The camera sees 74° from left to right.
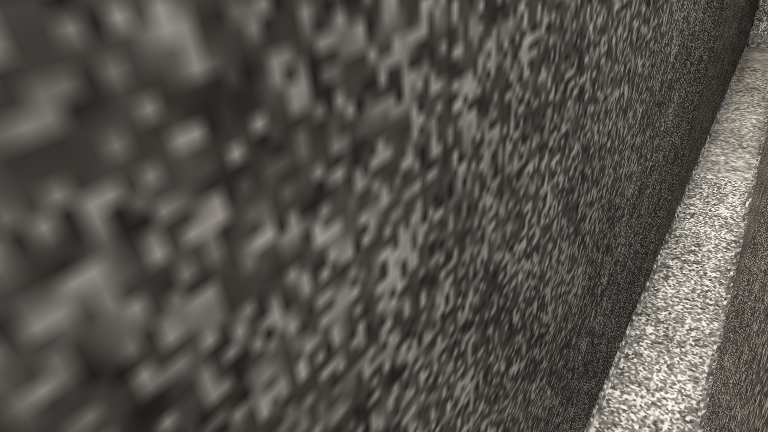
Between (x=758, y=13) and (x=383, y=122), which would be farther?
(x=758, y=13)

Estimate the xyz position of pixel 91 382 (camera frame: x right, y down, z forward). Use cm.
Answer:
(-4.8, 2.7, 8.4)

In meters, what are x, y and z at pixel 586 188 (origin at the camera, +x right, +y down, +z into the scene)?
(0.142, -0.019, 0.358)

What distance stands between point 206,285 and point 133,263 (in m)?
0.02

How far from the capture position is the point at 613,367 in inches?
35.71

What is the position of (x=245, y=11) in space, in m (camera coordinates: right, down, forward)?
(-0.024, -0.036, 0.090)

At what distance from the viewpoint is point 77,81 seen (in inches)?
2.78

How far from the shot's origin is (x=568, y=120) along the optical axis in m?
0.28

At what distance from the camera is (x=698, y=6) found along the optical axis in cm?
60.3

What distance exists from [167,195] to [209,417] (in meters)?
0.05

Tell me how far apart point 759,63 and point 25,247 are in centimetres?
277.3

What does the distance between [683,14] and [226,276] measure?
1.900 ft

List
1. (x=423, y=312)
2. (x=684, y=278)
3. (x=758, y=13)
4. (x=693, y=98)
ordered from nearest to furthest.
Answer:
1. (x=423, y=312)
2. (x=693, y=98)
3. (x=684, y=278)
4. (x=758, y=13)

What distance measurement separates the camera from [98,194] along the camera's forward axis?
7.7 cm

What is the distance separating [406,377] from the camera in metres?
0.19

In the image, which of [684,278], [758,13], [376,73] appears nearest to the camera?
[376,73]

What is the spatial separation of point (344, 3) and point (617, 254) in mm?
556

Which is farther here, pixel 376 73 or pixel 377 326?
pixel 377 326

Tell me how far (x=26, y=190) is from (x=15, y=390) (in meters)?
0.03

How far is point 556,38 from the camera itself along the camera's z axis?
0.23 metres

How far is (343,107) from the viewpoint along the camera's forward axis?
11.9 cm

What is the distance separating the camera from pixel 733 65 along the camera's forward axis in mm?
1867

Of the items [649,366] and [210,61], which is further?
[649,366]
